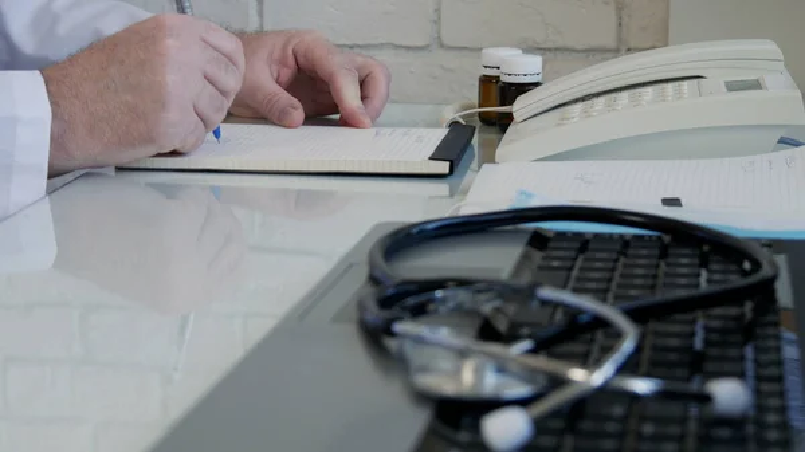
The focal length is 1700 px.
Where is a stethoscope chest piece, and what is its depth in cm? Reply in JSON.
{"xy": [463, 376], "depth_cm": 74.7}
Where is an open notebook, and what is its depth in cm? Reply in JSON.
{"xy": [325, 150], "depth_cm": 125.2}
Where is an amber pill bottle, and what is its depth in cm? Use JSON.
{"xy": [491, 81], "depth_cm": 143.5}
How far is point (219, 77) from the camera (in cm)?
125.3
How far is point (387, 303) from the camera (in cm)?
81.0
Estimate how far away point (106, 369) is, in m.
0.823
